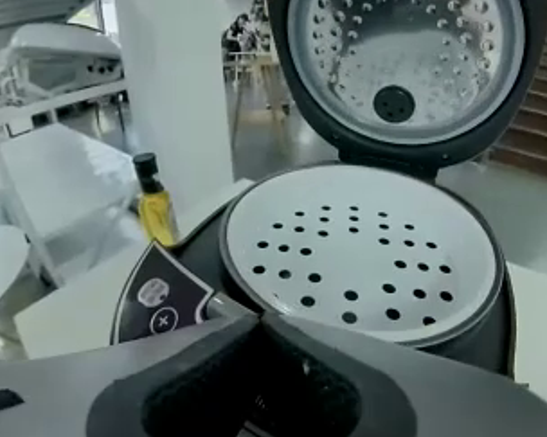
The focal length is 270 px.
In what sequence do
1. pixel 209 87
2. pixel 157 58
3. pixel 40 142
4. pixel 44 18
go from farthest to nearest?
pixel 40 142 → pixel 44 18 → pixel 209 87 → pixel 157 58

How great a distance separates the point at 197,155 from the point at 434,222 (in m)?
0.769

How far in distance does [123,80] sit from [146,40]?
285mm

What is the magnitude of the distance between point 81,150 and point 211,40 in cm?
116.5

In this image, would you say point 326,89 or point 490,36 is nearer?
point 490,36

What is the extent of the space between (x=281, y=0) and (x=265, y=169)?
5.973 ft

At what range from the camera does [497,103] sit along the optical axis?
22.0 centimetres

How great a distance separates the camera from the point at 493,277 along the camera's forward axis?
17.5cm

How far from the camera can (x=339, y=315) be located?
0.202 metres

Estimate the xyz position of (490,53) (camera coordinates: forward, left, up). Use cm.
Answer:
(20.0, -22.0, 15.7)

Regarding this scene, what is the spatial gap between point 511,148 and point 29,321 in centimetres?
282.9

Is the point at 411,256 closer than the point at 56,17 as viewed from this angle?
Yes

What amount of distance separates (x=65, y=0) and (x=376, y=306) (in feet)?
5.062

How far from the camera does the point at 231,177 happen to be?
1.023 m

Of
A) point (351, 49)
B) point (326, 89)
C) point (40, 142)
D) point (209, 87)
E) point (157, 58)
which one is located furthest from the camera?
point (40, 142)

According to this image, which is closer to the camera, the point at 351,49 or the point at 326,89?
the point at 351,49

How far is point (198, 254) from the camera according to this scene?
22.2cm

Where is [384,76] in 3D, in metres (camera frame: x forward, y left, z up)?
(0.273, -0.128, 0.159)

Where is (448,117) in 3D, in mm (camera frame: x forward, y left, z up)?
(262, -198, 108)

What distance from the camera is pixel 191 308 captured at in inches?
5.23

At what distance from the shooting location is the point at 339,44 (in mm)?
270

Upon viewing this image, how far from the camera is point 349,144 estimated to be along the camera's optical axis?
0.331m

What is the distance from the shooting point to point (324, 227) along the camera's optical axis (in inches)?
11.42
